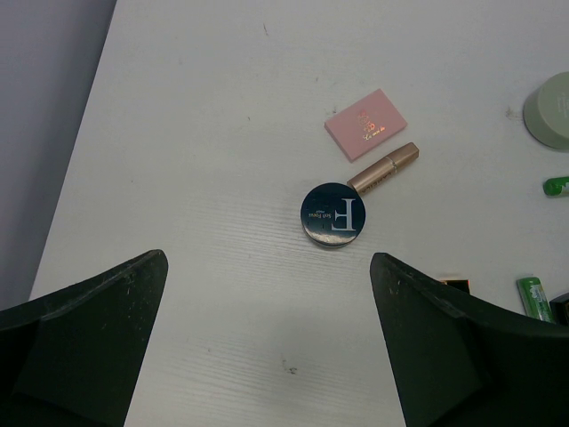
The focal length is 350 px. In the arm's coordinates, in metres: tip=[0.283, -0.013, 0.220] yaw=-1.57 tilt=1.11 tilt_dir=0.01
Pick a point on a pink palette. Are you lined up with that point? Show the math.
Pink palette: at (366, 124)
Going straight down, the gripper lands at: (282, 283)
Error right in the image ≈ 0.091 m
Error up in the image ≈ 0.167 m
Image right, in the arm's axes = (cos(yaw), sin(yaw)) = (cos(-1.57), sin(-1.57)) = (0.001, -1.000)
Image up, in the arm's axes = (-sin(yaw), cos(yaw)) = (1.000, 0.001)
Move = error right * image right + error up * image up = 0.091 * (0.001, -1.000) + 0.167 * (1.000, 0.001) = (0.167, -0.091) m
New position = tip + move = (0.283, -0.013) + (0.167, -0.091) = (0.450, -0.104) m
Length of the move = sqrt(0.167^2 + (-0.091)^2) = 0.190 m
Lined up (within 0.02 m)? 0.190 >= 0.02, so no
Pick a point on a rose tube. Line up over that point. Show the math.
Rose tube: at (384, 168)
Going straight down, the gripper lands at: (282, 283)
Error right in the image ≈ 0.104 m
Error up in the image ≈ 0.113 m
Image right, in the arm's axes = (cos(yaw), sin(yaw)) = (cos(-1.57), sin(-1.57)) = (0.001, -1.000)
Image up, in the arm's axes = (-sin(yaw), cos(yaw)) = (1.000, 0.001)
Move = error right * image right + error up * image up = 0.104 * (0.001, -1.000) + 0.113 * (1.000, 0.001) = (0.113, -0.104) m
New position = tip + move = (0.283, -0.013) + (0.113, -0.104) = (0.396, -0.117) m
Length of the move = sqrt(0.113^2 + (-0.104)^2) = 0.154 m
Already lined up (within 0.02 m)? 0.154 >= 0.02, so no
